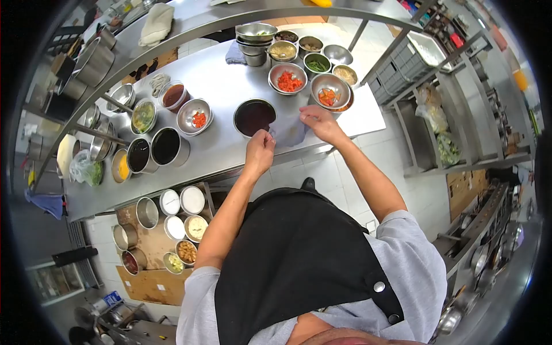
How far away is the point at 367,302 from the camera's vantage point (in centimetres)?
15.3

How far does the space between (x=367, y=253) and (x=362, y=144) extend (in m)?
1.685

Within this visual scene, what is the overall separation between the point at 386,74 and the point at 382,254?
177.3cm

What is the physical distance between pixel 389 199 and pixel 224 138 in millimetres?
643

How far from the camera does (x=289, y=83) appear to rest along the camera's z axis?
0.692m

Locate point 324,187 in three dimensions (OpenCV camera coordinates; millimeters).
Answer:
(418, 121, 1574)

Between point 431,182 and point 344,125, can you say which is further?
point 431,182

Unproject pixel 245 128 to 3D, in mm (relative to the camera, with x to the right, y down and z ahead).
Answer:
(-147, -204, 765)

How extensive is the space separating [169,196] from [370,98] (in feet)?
3.518

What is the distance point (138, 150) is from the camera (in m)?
0.599

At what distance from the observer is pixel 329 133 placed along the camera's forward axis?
1.411ft

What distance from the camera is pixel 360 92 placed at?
0.751 metres

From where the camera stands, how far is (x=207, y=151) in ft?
2.390

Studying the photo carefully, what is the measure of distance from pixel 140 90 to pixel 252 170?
2.913 feet

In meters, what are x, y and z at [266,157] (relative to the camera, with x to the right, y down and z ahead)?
(-0.032, -0.042, 0.449)

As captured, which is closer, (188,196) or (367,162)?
(367,162)

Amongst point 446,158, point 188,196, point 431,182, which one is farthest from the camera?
point 431,182

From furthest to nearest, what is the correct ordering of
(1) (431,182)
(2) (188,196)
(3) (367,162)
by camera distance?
(1) (431,182) > (2) (188,196) > (3) (367,162)

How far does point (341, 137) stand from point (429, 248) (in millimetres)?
330

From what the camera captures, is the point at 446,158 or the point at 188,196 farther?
the point at 446,158

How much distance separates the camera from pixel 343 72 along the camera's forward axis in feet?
2.203

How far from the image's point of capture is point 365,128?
72.9 centimetres

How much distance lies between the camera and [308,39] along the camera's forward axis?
2.207ft
